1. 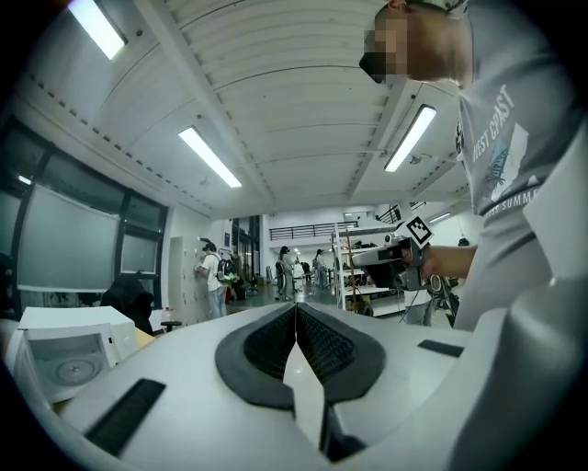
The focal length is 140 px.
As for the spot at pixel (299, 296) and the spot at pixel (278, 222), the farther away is the spot at pixel (278, 222).
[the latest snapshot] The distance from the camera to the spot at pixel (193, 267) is eight feet.
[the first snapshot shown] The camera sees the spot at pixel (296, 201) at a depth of twelve feet.
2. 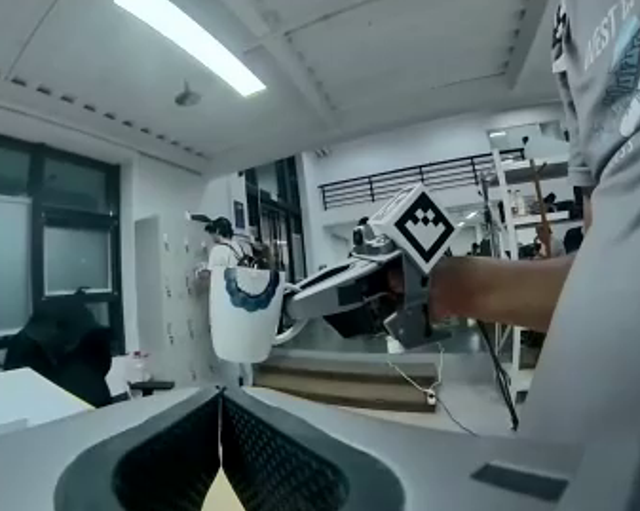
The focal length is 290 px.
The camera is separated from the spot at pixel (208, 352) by ten feet.
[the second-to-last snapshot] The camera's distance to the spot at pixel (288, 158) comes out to seven feet.
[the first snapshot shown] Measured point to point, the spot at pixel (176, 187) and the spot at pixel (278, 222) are twelve feet apart.
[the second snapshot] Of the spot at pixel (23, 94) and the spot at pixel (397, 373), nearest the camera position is the spot at pixel (23, 94).
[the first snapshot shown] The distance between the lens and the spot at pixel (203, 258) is nine feet.
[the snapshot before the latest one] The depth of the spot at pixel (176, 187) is eight feet.
